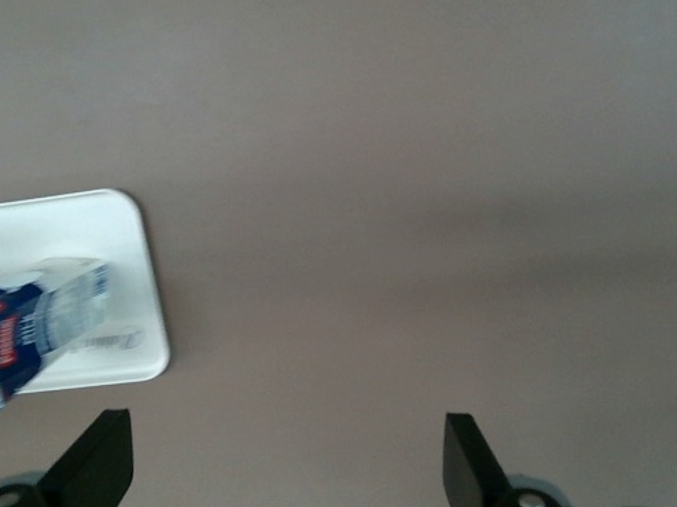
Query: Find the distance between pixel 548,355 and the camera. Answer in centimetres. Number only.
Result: 59
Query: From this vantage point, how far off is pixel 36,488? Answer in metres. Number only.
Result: 0.11
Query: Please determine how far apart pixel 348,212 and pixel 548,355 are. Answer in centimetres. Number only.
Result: 27
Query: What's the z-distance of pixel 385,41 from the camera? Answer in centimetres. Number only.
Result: 52
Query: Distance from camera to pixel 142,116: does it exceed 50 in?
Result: no
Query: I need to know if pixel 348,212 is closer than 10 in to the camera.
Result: no
